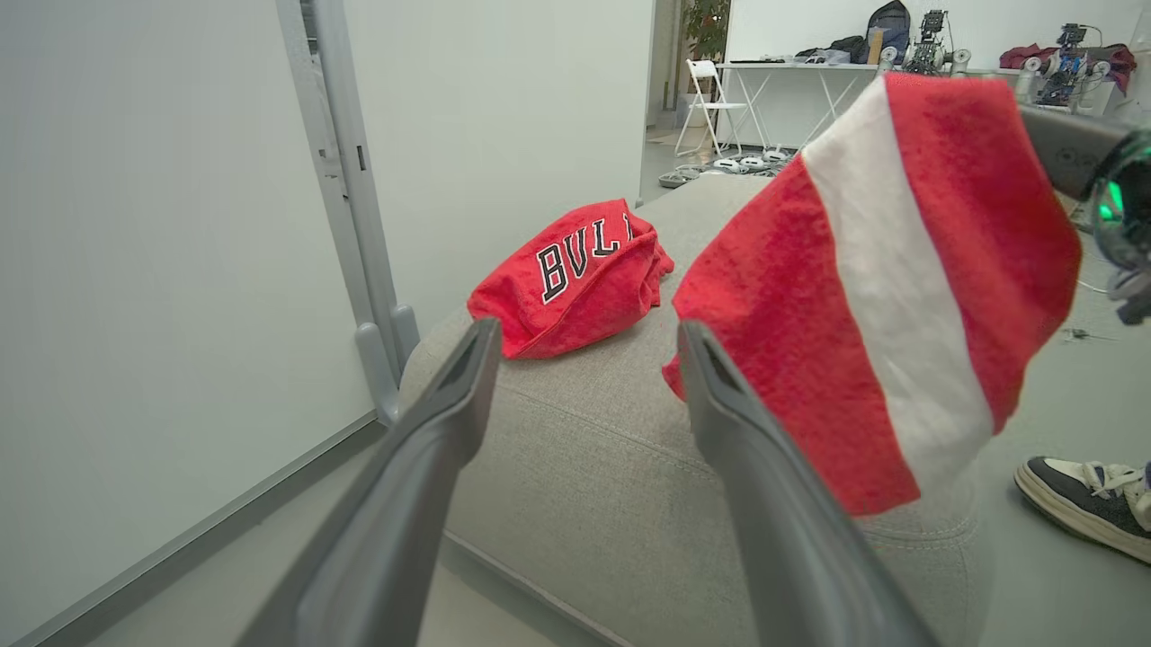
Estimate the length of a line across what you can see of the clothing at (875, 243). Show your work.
Real span ≈ 12.2 cm
Edge pixels: (794, 160), (1019, 392)
Span in pixels = √((1019 − 794)² + (392 − 160)²) = 323 px
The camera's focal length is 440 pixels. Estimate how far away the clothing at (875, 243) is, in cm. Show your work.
Distance = focal length × real span / span in pixels = 440 × 12.2 / 323 = 16.6 cm
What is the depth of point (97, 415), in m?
0.432
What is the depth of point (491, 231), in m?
0.893
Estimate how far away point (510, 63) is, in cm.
81.6
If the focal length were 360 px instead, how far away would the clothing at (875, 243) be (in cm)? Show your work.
Distance = focal length × real span / span in pixels = 360 × 12.2 / 323 = 13.6 cm
